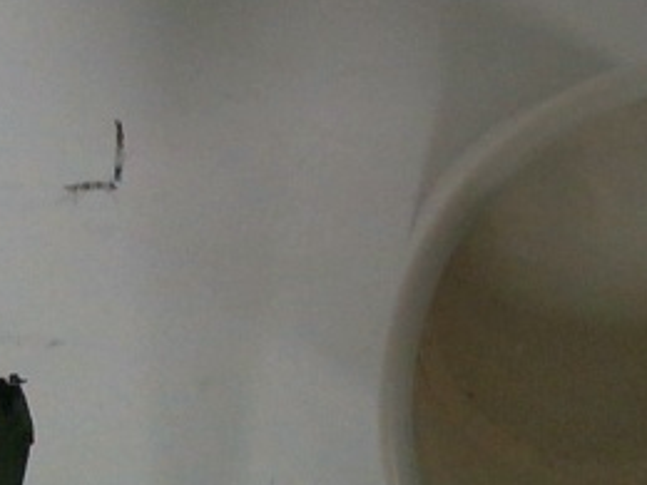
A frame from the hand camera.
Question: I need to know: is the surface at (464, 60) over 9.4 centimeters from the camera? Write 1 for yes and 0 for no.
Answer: 1

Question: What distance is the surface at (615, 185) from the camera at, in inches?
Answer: 7.9 inches.

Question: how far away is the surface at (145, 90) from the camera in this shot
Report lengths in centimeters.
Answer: 20.8 centimeters.

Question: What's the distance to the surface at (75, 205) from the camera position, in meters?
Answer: 0.209 meters.

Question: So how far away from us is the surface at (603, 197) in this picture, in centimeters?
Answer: 20.2 centimeters.

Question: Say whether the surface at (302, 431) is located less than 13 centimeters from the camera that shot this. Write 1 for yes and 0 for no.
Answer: 0

